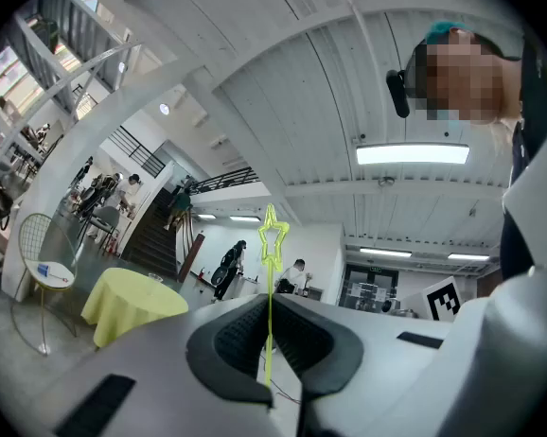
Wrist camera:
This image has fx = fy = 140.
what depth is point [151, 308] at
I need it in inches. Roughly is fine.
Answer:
Approximately 20 inches.
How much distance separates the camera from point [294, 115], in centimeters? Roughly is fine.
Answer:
Approximately 152 centimeters.
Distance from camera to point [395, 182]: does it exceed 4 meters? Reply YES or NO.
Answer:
NO.
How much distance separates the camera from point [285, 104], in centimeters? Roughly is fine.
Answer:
Approximately 143 centimeters.
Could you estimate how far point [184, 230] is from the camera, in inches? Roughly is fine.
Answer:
Approximately 160 inches.
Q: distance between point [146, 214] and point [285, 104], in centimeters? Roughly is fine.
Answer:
Approximately 304 centimeters.
